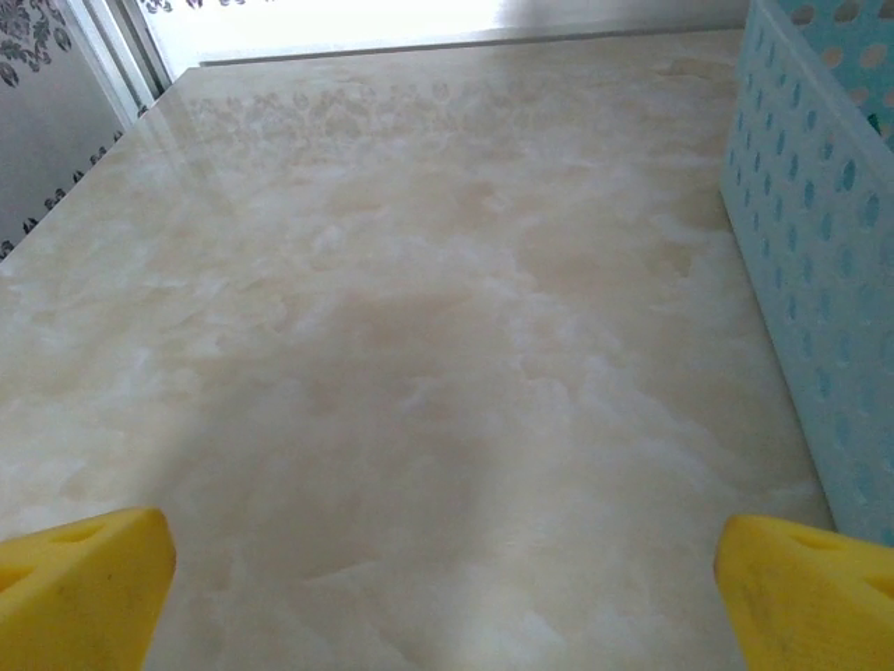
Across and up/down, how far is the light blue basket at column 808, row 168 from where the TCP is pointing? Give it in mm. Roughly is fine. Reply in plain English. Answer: Slide 101 millimeters right and 49 millimeters up.
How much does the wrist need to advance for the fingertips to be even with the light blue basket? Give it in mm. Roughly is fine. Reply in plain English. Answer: About 88 millimeters, forward only.
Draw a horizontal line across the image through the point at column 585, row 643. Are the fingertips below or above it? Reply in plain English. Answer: In the image, the fingertips are above the point at column 585, row 643.
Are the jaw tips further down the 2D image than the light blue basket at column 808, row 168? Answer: Yes.
